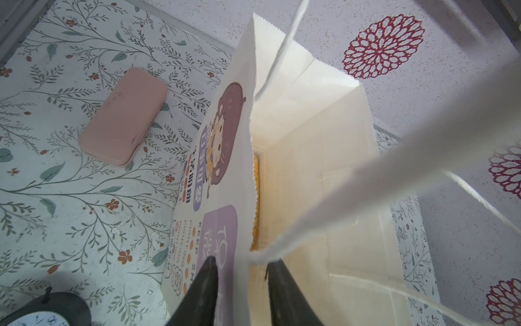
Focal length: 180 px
1. How much is the distance from the black alarm clock at <58, 308> to the small pink case at <113, 135> in centimetres? Just the number.
20.9
2. Work out how long the small pink case at <113, 135> is. (in centimetres) Just the number.
16.3
